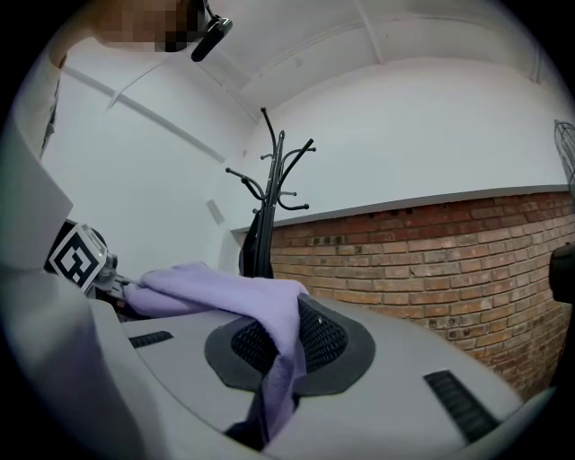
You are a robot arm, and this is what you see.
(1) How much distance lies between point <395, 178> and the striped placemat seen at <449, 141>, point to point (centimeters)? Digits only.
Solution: No striped placemat visible
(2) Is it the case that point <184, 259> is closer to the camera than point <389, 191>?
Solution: No
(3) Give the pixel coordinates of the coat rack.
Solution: <266, 207>
